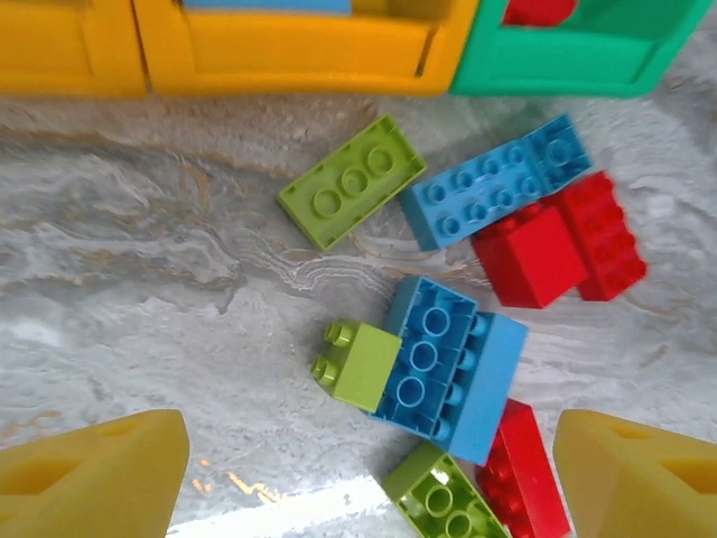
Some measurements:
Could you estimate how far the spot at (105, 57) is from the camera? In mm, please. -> 141
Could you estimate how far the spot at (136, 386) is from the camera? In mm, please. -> 175
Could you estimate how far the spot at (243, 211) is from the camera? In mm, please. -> 191
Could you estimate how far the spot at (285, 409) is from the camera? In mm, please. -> 193
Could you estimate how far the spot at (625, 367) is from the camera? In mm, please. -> 255
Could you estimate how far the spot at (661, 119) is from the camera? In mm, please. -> 273
